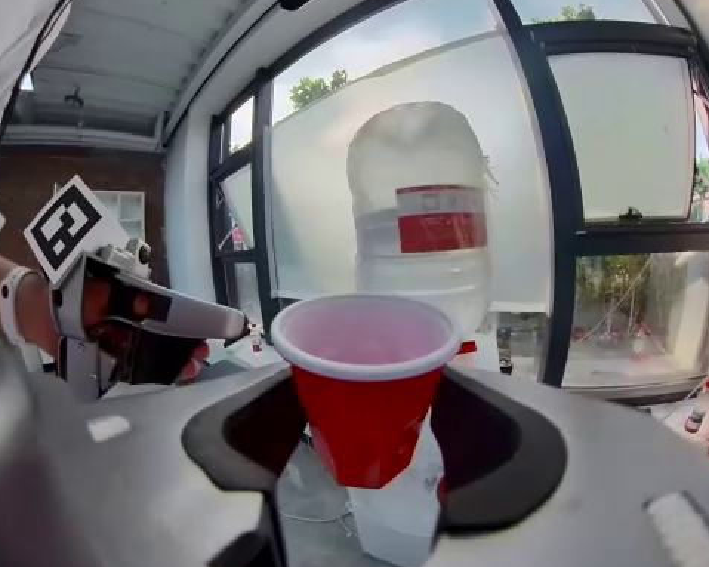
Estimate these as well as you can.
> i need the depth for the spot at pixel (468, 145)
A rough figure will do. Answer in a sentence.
From the viewpoint of this photo, the spot at pixel (468, 145) is 0.3 metres away.
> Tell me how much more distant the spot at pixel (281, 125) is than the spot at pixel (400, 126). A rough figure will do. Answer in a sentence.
The offset in depth of the spot at pixel (281, 125) relative to the spot at pixel (400, 126) is 1.0 metres.
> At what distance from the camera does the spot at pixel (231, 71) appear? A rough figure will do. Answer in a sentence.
From where the picture was taken, the spot at pixel (231, 71) is about 1.2 metres away.
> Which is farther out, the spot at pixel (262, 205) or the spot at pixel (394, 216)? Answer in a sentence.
Ranking the spot at pixel (262, 205) and the spot at pixel (394, 216) by depth, the farther comes out as the spot at pixel (262, 205).
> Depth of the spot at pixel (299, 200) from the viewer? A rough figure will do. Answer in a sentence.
The spot at pixel (299, 200) is at a depth of 1.3 metres.
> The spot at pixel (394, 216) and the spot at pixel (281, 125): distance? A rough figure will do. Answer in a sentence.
The estimated distance from the spot at pixel (281, 125) to the spot at pixel (394, 216) is 1.5 metres.
